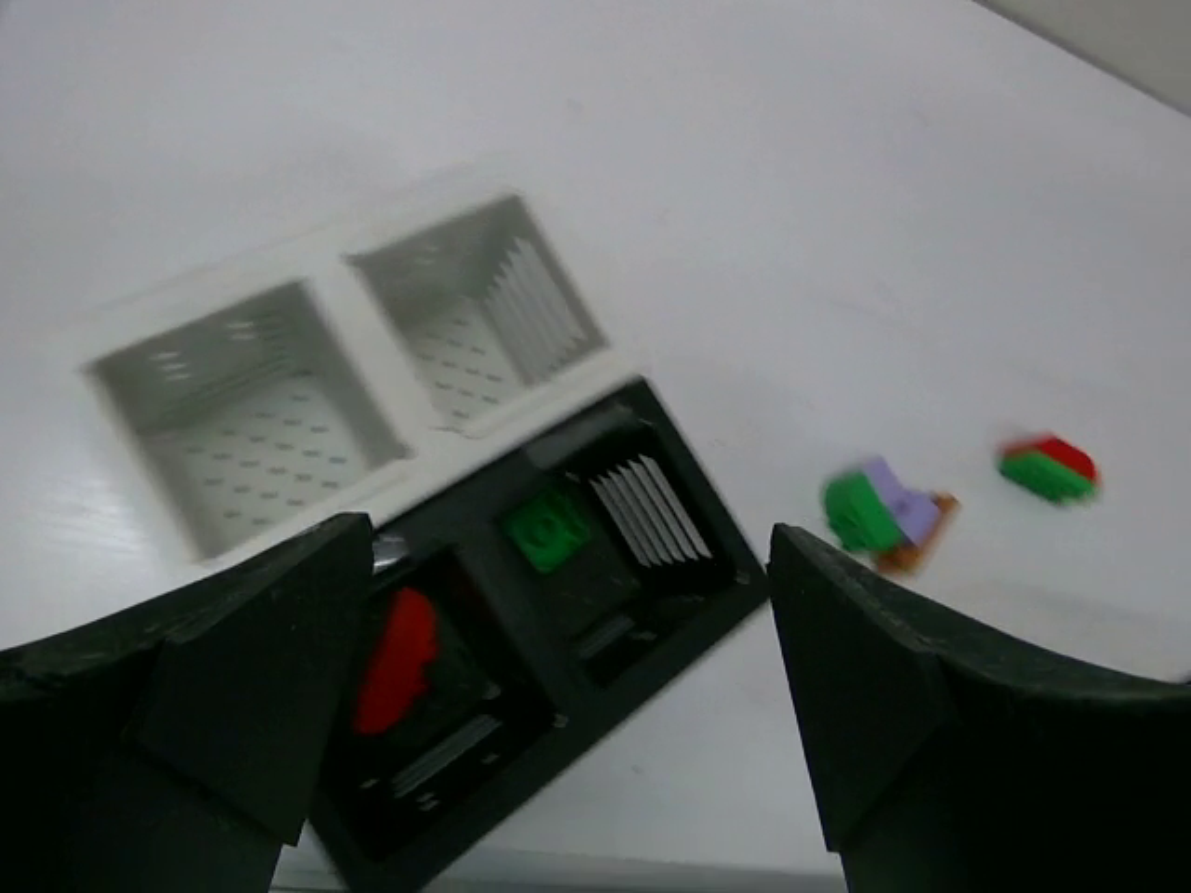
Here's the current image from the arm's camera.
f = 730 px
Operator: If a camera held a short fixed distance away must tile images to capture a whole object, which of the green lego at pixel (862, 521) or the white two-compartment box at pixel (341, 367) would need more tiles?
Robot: the white two-compartment box
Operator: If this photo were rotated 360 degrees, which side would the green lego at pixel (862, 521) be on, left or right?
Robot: right
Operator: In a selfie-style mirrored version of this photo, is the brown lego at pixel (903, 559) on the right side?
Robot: no
